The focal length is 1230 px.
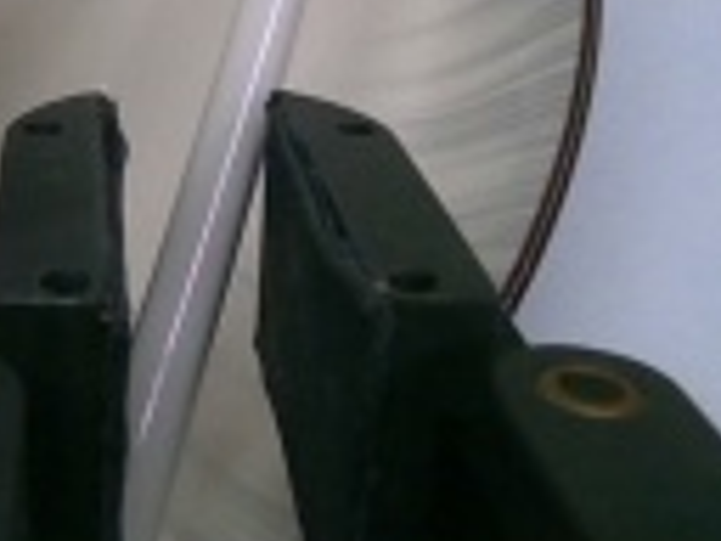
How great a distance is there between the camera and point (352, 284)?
7.9 centimetres

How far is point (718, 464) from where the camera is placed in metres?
0.07

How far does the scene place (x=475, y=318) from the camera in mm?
77

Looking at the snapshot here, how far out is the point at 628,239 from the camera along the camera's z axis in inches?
5.78

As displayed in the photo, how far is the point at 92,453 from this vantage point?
76 mm

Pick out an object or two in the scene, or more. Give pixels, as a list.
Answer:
- chopstick [222, 132]

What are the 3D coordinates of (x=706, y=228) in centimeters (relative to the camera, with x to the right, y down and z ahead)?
(3.7, -0.5, 14.8)

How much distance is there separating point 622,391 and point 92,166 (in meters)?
0.04

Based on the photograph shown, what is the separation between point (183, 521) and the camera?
0.319 ft

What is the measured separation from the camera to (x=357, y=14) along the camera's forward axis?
0.14 metres

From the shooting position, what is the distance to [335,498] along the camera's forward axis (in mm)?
82

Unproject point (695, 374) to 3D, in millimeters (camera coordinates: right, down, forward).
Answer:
(34, 10, 142)
